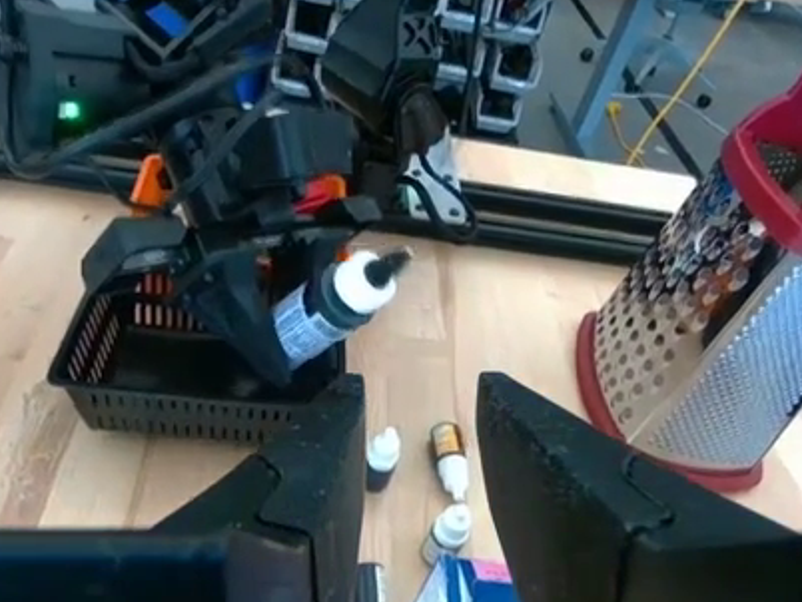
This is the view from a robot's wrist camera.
After the gripper moves 5.2 inches in its pointing direction, are the fingertips beyond the point level with the black basket at (146, 357)? Answer yes or no.
No.
The blue carton at (469, 595) is fixed in place; which horizontal direction should the black basket at (146, 357) be shifted to reach it?
Right.
Moving the blue carton at (469, 595) toward the black basket at (146, 357): up or down, as seen in the picture?
Up.
In terms of distance from the camera, is the black basket at (146, 357) closer or farther than the blue carton at (469, 595)?
Farther.
